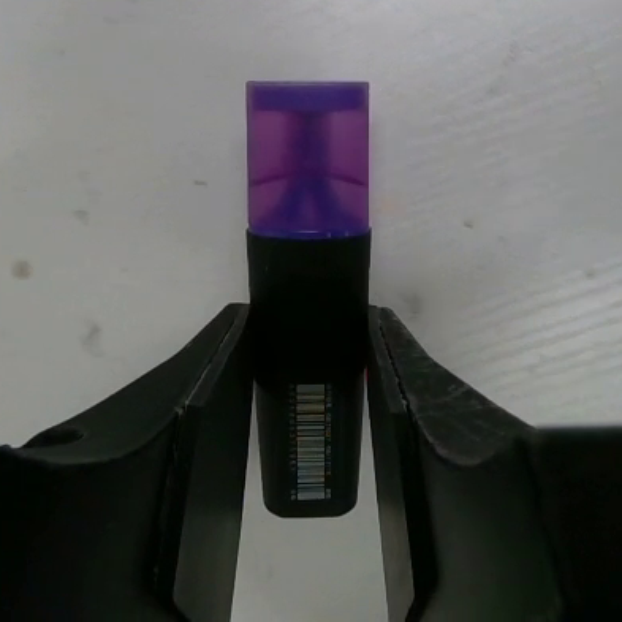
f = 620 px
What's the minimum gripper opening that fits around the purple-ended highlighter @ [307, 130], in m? 0.024 m
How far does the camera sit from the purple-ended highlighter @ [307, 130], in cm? 11.5 cm
